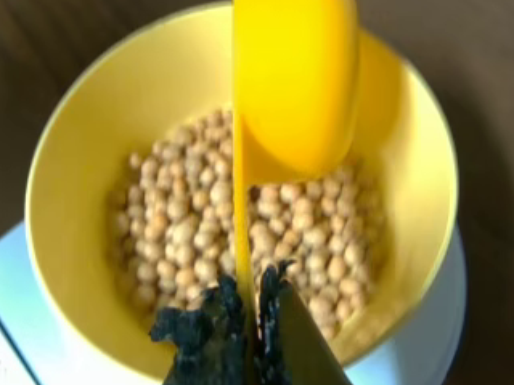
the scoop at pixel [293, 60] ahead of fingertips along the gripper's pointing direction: 3.6 cm.
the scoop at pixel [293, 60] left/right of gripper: Right.
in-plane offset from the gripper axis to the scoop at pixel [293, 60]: Right 1.2 cm, up 4.1 cm.
